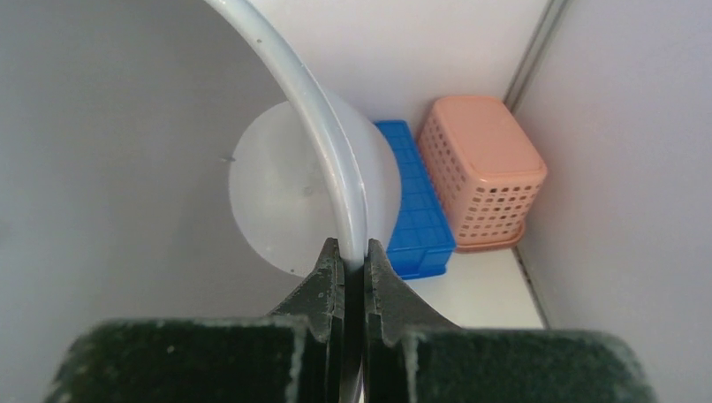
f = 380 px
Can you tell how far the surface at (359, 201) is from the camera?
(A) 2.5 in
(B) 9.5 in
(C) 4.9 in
(C)

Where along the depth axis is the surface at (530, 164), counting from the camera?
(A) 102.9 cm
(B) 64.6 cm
(B)

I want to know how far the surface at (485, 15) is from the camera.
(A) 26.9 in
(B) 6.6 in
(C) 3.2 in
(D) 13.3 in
(A)

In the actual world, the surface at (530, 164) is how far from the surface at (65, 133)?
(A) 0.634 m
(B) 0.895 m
(A)

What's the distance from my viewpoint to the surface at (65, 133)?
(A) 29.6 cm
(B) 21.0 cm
(B)

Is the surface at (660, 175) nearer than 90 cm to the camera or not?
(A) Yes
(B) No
(A)

